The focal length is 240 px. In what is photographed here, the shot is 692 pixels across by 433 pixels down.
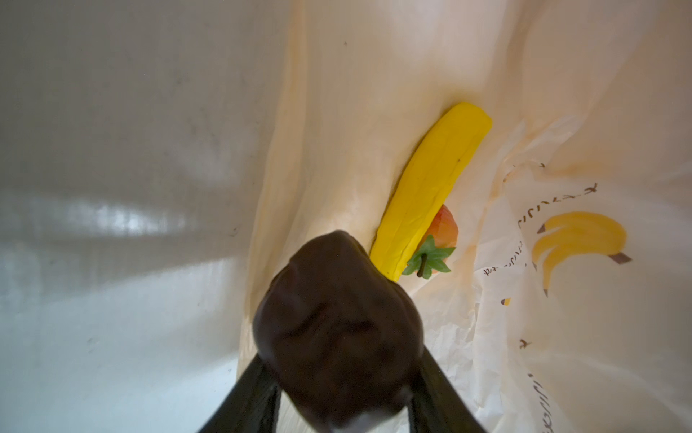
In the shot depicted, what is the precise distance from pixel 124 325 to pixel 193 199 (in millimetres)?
49

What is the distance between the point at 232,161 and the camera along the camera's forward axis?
0.081m

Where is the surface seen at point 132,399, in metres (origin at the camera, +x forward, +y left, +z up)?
(0.103, 0.090, -0.073)

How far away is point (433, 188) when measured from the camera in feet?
0.545

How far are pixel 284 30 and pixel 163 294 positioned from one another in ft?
0.308

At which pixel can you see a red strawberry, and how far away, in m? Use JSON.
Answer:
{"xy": [444, 231], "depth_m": 0.204}

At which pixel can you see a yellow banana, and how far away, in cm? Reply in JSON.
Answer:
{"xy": [431, 183], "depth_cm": 16.6}

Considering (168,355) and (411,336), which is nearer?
(411,336)

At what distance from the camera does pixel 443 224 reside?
0.662 feet

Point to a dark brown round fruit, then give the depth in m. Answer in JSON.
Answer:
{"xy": [337, 329], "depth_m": 0.069}

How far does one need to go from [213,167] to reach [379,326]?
69mm

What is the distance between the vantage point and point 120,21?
0.162 feet

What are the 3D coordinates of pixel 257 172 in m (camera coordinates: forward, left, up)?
(0.091, 0.033, 0.015)

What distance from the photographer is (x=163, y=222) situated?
0.247ft

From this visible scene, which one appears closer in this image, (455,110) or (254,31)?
(254,31)

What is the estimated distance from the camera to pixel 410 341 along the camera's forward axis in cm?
6.9

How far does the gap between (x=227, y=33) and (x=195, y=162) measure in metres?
0.035

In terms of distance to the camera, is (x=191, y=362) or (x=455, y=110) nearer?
(x=191, y=362)

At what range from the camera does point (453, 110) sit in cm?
16.7

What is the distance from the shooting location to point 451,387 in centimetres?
6.9
